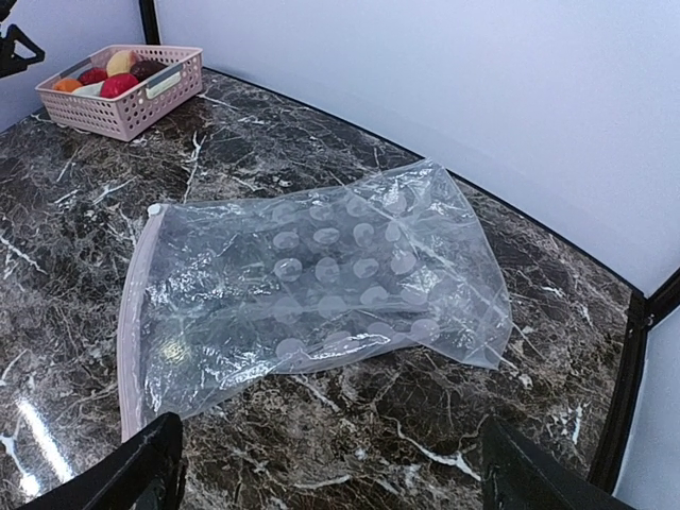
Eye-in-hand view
- Along the viewing direction, how far away is the spot at pixel column 539, row 313?
- 33.8 cm
- Estimate how far the spot at pixel column 511, row 294 lies from the spot at pixel column 207, row 341 in the physical scene.
- 30.6 cm
- Q: distance between the spot at pixel column 222, row 336 and the spot at pixel column 539, row 313?
- 31.7 cm
- Depth to the spot at pixel column 371, row 188, please.
- 42.7 cm
